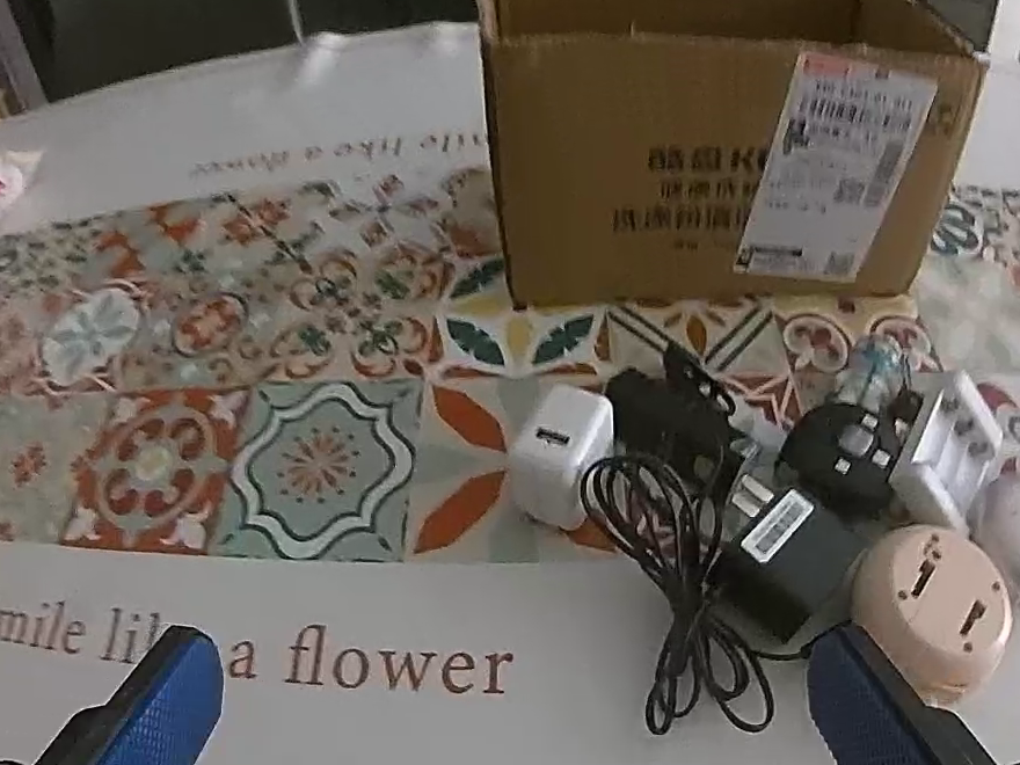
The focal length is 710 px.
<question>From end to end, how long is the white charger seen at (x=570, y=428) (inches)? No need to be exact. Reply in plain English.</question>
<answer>About 2 inches, I think.</answer>
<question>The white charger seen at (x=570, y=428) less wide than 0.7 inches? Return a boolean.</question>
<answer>False</answer>
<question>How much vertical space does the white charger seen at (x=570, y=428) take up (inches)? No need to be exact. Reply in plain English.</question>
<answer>It stands 2 inches high.</answer>
